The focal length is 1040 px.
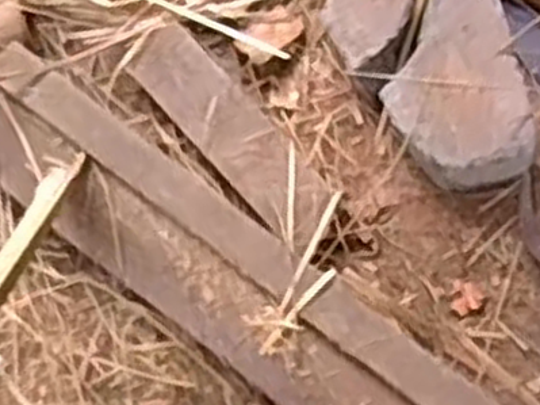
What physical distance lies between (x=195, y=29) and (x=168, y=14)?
2.7 centimetres

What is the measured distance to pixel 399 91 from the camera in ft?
2.72

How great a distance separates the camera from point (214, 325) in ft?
2.72

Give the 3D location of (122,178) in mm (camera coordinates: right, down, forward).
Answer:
(-117, -20, 853)

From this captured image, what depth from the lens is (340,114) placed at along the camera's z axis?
0.90 metres

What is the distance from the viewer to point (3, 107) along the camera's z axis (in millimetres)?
886

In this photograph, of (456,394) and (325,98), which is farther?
(325,98)

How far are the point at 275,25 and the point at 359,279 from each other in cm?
23.6

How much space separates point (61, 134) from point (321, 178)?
214 millimetres

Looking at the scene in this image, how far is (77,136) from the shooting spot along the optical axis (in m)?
0.86

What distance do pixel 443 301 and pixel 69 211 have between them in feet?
1.02

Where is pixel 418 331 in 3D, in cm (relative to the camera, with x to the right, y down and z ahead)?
(12.1, 10.4, 84.0)

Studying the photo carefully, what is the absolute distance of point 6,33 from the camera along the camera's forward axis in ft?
2.93

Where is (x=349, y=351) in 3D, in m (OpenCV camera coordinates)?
(0.061, 0.114, 0.796)

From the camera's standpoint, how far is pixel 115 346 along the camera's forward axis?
0.88 m

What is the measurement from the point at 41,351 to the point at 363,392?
10.84 inches

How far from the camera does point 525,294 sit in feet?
2.79

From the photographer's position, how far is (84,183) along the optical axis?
0.86 metres

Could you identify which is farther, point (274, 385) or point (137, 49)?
point (137, 49)

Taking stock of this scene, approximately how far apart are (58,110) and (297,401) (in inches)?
12.02

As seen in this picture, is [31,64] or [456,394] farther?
[31,64]
